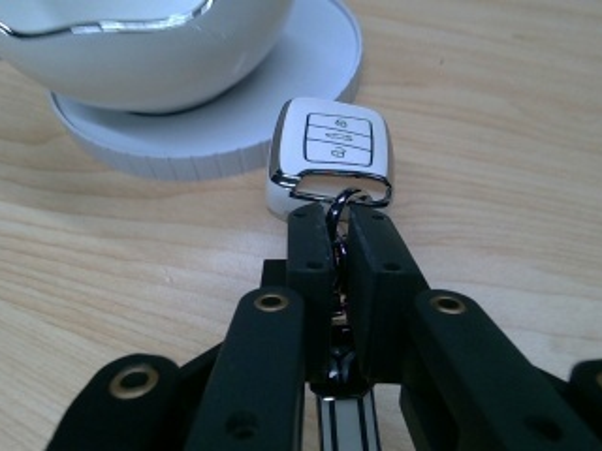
- distance camera the spot at column 433, row 250
In centimeters, please. A rough figure will do. Leave out the unit.
= 16
- Can you tell how far the spot at column 392, row 102 is from the camera? In centimeters, please. A rough figure will do. Leave out the unit.
= 21
- What's the range from the camera to the spot at column 538, row 132? In centimeters, please. A rough figure will do. Leave out the unit.
= 20
- Camera-to-spot at column 471, row 224 range? In centimeters, please. A rough figure will do. Leave out the unit.
= 17
- closer one? the spot at column 213, row 126 / the spot at column 142, row 316
= spot at column 142, row 316
- What distance is there between the spot at column 142, row 316 and the spot at column 213, row 126? In centimeters, please. A rough figure will do. Leave out the unit.
= 9
